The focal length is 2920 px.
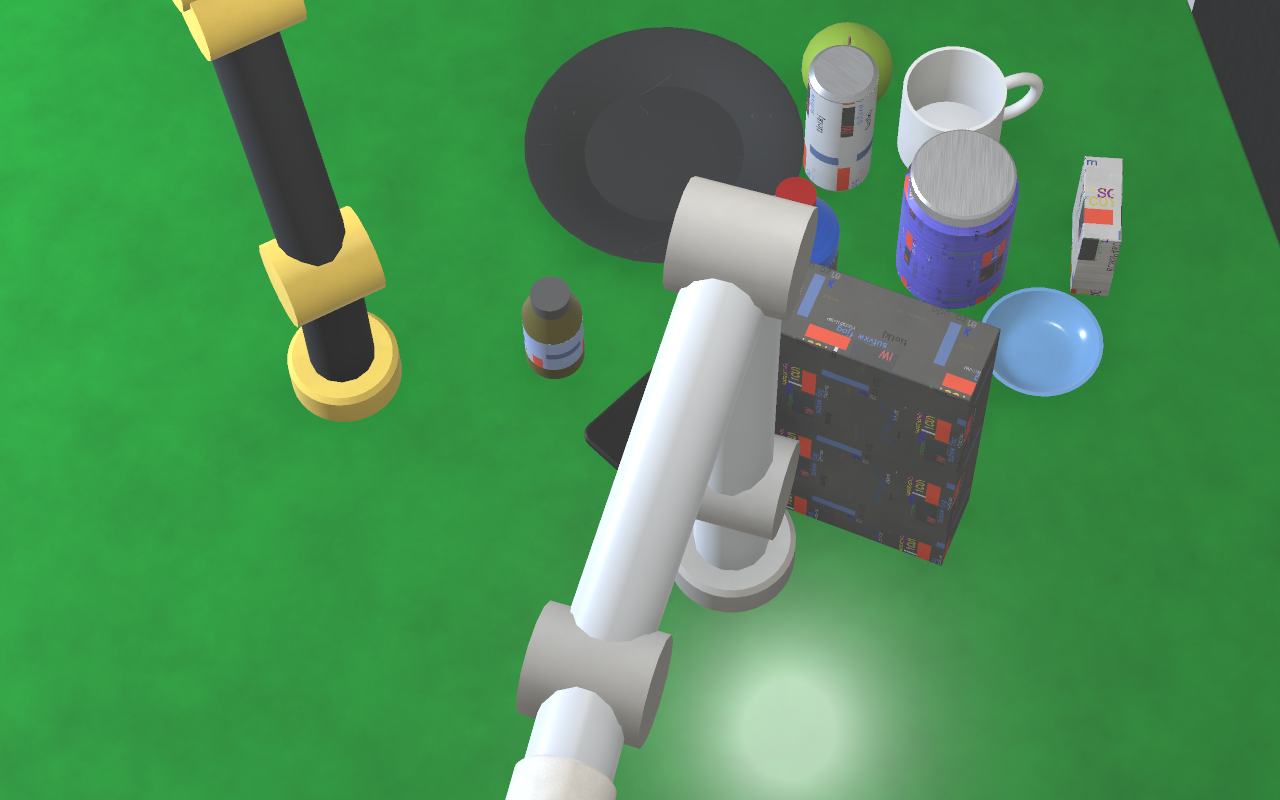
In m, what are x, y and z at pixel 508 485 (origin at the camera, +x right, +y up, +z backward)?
(-0.099, -0.064, -2.199)

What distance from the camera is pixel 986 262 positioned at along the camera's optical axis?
7.229ft

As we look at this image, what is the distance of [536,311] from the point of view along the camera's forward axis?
2.171m

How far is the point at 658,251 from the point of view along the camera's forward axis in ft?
7.457

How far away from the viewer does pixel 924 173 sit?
216.2cm

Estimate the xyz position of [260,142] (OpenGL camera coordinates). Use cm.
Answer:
(-25.9, 17.5, -199.0)

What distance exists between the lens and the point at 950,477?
6.670 ft

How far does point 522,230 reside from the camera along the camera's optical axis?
7.555 ft

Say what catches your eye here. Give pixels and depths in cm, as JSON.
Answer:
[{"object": "jar", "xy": [957, 219], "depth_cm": 214.6}, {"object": "bowl", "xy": [1044, 341], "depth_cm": 224.3}]

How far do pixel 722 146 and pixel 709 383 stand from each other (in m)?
0.602

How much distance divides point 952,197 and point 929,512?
23.8cm

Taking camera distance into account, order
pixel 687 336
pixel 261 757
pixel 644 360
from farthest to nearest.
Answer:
pixel 644 360 > pixel 261 757 > pixel 687 336

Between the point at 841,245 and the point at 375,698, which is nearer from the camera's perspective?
the point at 375,698

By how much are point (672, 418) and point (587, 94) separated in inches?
25.39

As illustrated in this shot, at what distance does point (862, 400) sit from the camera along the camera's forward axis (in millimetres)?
1989

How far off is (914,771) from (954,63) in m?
0.573

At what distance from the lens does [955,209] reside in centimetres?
214.7
